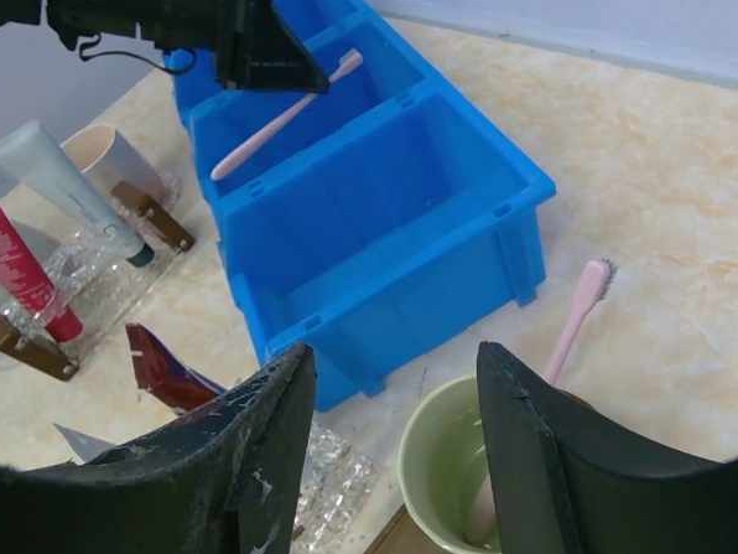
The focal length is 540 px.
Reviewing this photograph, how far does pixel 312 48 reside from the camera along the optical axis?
515mm

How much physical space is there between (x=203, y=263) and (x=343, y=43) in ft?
0.86

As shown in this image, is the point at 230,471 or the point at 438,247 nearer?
the point at 230,471

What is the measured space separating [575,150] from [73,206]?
464mm

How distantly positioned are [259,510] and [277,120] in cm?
47.6

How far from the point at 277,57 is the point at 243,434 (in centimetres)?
43.2

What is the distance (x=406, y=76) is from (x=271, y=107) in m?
0.14

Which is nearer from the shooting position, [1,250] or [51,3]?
[51,3]

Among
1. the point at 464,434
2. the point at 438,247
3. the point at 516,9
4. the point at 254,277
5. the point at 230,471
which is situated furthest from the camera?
the point at 516,9

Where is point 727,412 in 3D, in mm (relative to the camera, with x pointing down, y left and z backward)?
(84, -224, -314)

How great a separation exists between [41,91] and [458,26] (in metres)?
0.64

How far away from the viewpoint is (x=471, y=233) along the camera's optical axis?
32.3 cm

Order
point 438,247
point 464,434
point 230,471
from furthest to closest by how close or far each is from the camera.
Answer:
point 438,247 > point 464,434 > point 230,471

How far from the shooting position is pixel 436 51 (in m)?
0.64

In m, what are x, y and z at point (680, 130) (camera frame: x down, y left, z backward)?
(-0.127, -0.271, -0.443)

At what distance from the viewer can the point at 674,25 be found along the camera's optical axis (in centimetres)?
48.0

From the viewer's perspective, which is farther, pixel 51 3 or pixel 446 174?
pixel 446 174

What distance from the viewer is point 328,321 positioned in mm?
327

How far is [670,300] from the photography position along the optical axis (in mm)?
366

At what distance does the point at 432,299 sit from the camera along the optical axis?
0.37 meters

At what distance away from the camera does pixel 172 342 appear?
1.733ft

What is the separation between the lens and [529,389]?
10.2 cm

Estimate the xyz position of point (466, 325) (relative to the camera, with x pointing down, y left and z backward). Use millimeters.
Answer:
(37, -76, -412)
